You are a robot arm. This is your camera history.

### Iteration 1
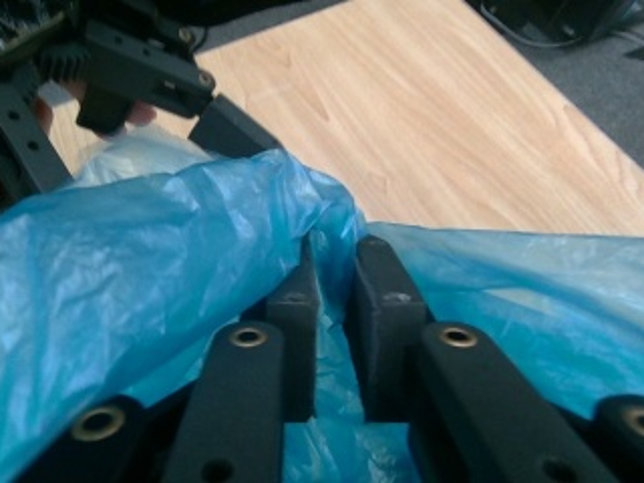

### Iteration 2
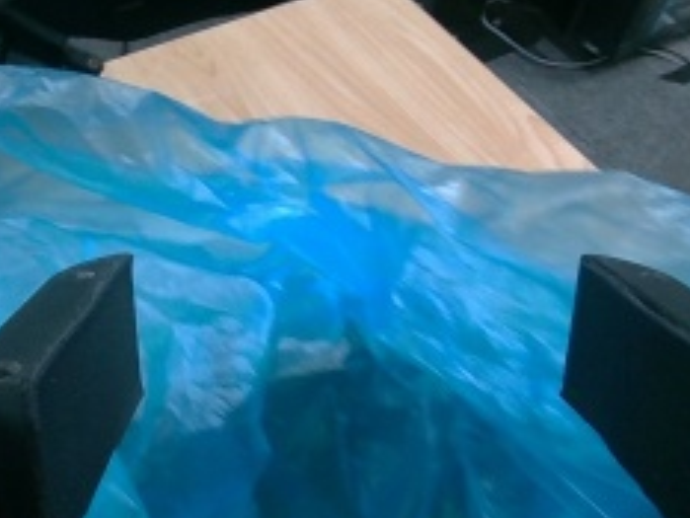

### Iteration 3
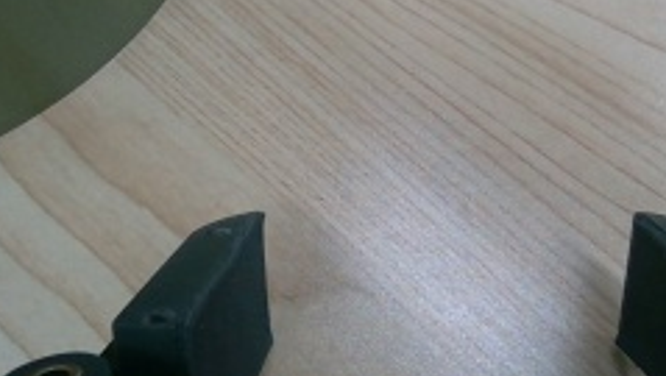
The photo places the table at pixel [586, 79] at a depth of 12.6 cm.
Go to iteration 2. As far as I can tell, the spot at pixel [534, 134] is 48.6 cm from the camera.
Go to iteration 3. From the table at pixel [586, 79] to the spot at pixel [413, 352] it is 6.9 cm.
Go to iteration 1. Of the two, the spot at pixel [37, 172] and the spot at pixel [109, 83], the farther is the spot at pixel [109, 83].
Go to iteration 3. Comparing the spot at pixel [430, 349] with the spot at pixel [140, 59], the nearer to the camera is the spot at pixel [430, 349].
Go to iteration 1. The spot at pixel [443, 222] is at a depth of 33.2 cm.
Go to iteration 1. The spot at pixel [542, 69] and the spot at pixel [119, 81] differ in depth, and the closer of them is the spot at pixel [119, 81].
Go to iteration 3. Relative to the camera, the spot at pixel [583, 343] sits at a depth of 10.2 cm.
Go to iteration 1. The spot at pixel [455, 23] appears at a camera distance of 43.3 cm.
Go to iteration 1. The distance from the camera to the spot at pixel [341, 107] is 37.9 cm.
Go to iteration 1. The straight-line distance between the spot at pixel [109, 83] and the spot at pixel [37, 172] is 5.7 cm.
